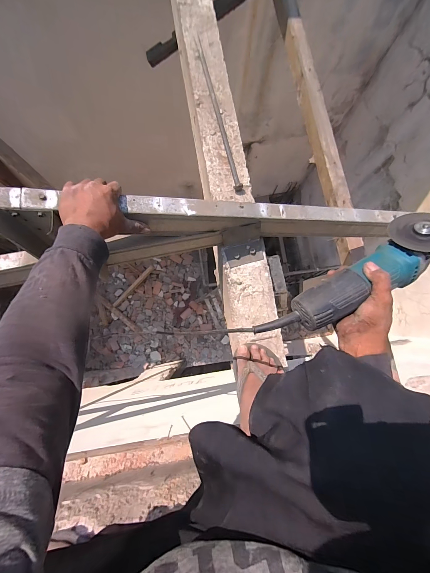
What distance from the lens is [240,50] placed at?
168.1cm

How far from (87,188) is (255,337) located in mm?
452

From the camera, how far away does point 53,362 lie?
0.853ft

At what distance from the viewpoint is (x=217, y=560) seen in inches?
7.58

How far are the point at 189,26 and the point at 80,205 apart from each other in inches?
27.76

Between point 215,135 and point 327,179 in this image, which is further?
point 327,179

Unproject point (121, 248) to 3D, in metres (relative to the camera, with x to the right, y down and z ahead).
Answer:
(-0.209, -0.086, 0.568)

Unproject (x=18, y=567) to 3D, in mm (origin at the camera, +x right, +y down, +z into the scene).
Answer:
(-121, 174, 158)

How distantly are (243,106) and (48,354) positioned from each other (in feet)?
8.219

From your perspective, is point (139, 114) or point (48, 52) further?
point (139, 114)

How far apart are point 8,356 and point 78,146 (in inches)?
98.81

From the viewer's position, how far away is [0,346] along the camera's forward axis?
0.797ft

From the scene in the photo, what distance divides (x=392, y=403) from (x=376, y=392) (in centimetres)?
1.1

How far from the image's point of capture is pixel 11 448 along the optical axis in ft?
0.616

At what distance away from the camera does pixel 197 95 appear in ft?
2.305

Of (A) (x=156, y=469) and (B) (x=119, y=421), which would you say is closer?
(A) (x=156, y=469)

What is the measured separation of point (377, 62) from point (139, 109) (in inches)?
77.28

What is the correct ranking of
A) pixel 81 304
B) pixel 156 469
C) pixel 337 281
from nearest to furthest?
1. pixel 81 304
2. pixel 337 281
3. pixel 156 469

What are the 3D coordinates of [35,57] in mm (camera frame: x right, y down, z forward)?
(-1090, -1390, 1547)

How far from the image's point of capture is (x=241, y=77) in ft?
6.050

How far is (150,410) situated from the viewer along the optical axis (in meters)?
1.342

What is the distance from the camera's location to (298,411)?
0.201 meters

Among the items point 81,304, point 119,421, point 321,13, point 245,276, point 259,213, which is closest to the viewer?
point 81,304
